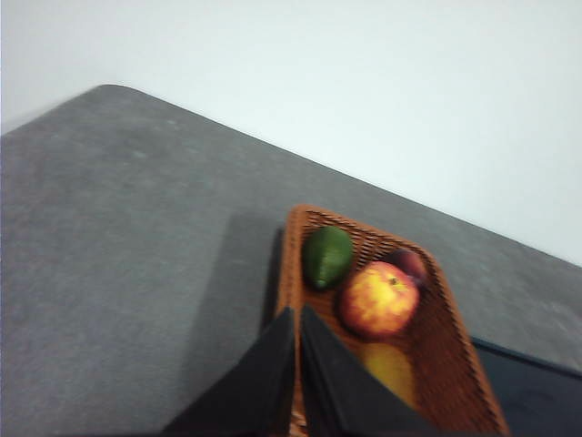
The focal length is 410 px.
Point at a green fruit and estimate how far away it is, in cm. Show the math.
Location: (328, 246)
Edges: (327, 226), (327, 287)
Size in the image = 287 − 226 = 61 px
True size ≈ 6.7 cm
Depth = focal length × true size ÷ size in the image = 410 × 6.7 ÷ 61 = 45.0 cm
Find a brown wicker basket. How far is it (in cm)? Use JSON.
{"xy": [453, 395], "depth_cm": 36.5}
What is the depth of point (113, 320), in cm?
33.0
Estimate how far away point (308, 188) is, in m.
0.673
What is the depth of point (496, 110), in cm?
71.4
